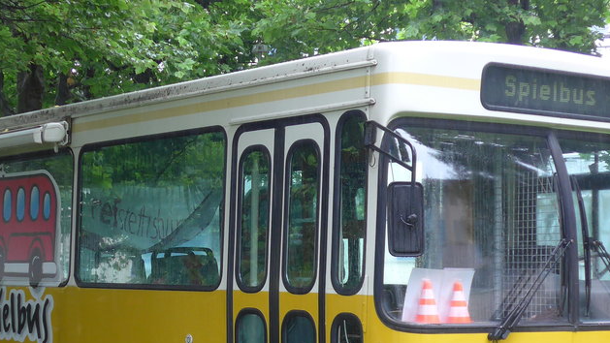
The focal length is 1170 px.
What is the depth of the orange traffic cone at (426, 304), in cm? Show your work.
Endpoints: (427, 279), (427, 324)
True size ~ 25.3 cm
Apparent size = 324 - 279 = 45 px
Depth = focal length * true size / apparent size = 1170 * 25.3 / 45 = 657.8 cm
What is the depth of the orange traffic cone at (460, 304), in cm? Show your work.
Endpoints: (457, 280), (457, 324)
True size ~ 24.9 cm
Apparent size = 324 - 280 = 44 px
Depth = focal length * true size / apparent size = 1170 * 24.9 / 44 = 662.1 cm
